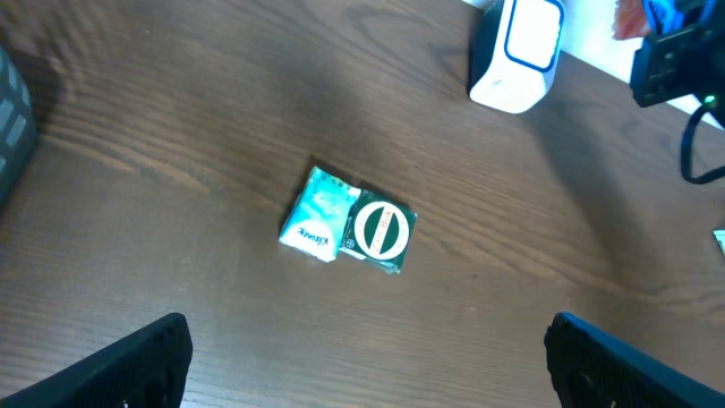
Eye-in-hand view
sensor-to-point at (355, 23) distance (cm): 43.0
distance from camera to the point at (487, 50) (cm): 43.1
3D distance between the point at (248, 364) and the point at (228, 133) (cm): 21.1
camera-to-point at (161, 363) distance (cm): 8.4
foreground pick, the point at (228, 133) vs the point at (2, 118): point at (2, 118)
